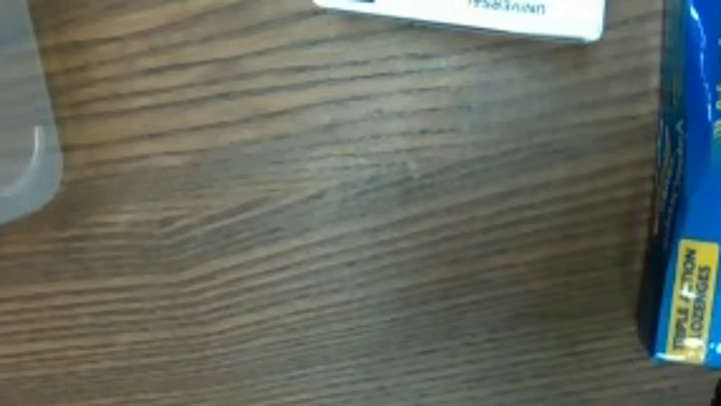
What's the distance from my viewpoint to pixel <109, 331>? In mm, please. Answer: 296 mm
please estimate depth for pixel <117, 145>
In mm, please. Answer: 286 mm
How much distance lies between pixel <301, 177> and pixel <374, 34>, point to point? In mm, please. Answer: 54 mm
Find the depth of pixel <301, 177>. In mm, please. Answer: 276 mm
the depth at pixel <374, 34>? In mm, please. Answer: 266 mm
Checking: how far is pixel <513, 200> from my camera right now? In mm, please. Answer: 266 mm
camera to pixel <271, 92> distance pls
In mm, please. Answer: 274 mm
